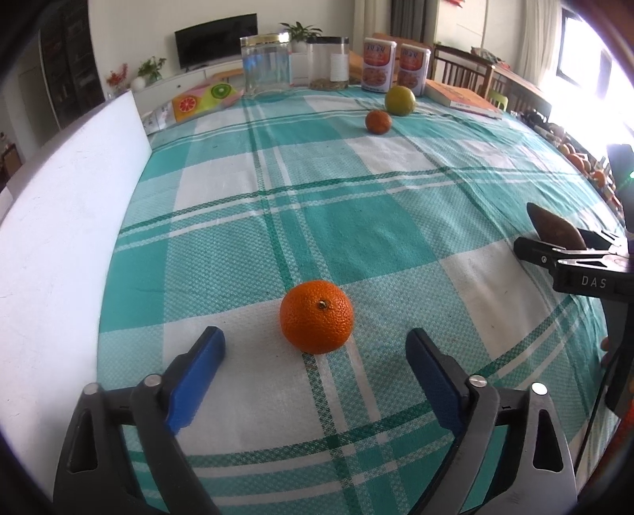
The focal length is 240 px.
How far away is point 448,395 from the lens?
6.5cm

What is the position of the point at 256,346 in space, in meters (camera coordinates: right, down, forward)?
(-0.029, 0.042, 0.116)

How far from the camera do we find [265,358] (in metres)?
0.11

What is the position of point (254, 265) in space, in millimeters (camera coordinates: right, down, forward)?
(-36, 2, 145)

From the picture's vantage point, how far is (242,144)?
0.24m

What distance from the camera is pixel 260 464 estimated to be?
80 millimetres

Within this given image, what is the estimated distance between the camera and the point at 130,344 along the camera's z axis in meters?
0.11

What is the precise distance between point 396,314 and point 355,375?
0.04 meters

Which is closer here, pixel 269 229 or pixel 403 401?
pixel 403 401

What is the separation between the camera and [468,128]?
1.030 feet

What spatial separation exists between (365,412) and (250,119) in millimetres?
355

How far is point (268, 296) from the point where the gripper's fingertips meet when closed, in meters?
0.03

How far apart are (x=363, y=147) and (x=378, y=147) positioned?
16mm

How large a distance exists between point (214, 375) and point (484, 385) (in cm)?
11.0

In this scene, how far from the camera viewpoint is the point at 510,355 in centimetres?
10.4

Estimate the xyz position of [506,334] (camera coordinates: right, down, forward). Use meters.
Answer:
(0.119, 0.045, 0.112)

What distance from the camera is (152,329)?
0.12 metres

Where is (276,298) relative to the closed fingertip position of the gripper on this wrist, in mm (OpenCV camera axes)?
(-20, -15, 1)

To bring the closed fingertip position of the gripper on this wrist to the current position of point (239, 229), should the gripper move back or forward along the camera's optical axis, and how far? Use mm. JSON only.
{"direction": "forward", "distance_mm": 32}

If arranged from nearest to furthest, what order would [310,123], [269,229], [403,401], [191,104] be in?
[403,401], [269,229], [310,123], [191,104]

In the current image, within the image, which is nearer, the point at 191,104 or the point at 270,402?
the point at 270,402

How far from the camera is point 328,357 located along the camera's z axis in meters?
0.11

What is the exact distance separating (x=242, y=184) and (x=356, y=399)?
18.1 cm

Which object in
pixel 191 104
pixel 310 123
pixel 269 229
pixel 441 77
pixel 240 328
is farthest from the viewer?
pixel 441 77

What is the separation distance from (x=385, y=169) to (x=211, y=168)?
6.59 inches

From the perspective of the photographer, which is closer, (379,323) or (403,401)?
(403,401)

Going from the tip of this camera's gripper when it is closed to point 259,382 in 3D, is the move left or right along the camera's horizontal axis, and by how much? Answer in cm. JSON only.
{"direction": "left", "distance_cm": 2.6}
